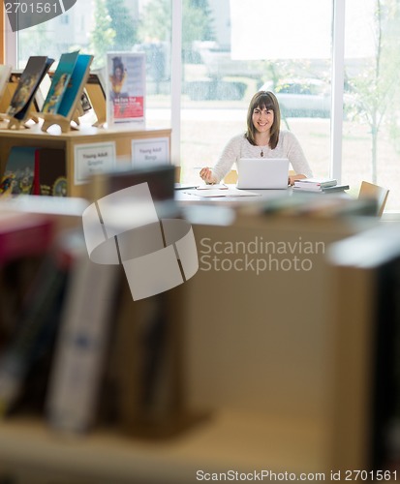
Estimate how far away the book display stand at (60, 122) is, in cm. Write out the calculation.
Edges: (42, 123), (79, 125)
Actual size ≈ 15.9 cm
Size in pixels = sqrt((79 - 42)^2 + (125 - 123)^2) = 37 px
Focal length ≈ 860 px
Distance = focal length * actual size / size in pixels = 860 * 15.9 / 37 = 369.6 cm
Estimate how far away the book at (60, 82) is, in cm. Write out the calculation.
Edges: (71, 52), (48, 113)
Actual size ≈ 28.8 cm
Size in pixels = sqrt((71 - 48)^2 + (113 - 52)^2) = 65 px
Distance = focal length * actual size / size in pixels = 860 * 28.8 / 65 = 381.0 cm
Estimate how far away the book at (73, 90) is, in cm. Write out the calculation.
Edges: (87, 54), (63, 117)
Actual size ≈ 29.3 cm
Size in pixels = sqrt((87 - 63)^2 + (117 - 54)^2) = 67 px
Distance = focal length * actual size / size in pixels = 860 * 29.3 / 67 = 376.1 cm
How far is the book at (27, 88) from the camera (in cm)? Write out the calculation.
Edges: (43, 56), (11, 117)
Actual size ≈ 31.1 cm
Size in pixels = sqrt((43 - 11)^2 + (117 - 56)^2) = 69 px
Distance = focal length * actual size / size in pixels = 860 * 31.1 / 69 = 387.6 cm
